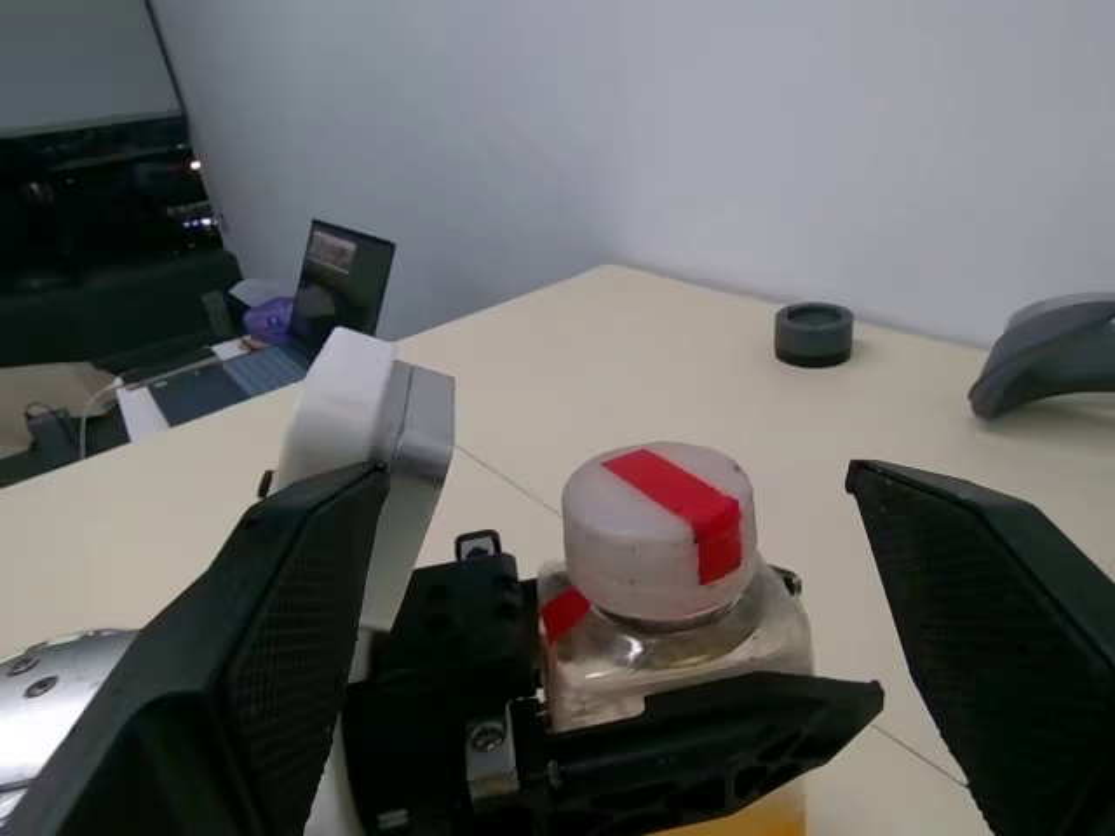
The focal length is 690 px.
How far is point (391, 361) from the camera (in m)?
0.119
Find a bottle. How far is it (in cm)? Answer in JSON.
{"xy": [664, 600], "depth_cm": 11.8}
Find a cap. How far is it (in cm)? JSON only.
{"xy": [659, 514], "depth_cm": 11.7}
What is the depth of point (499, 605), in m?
0.139
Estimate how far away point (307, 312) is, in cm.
102.6
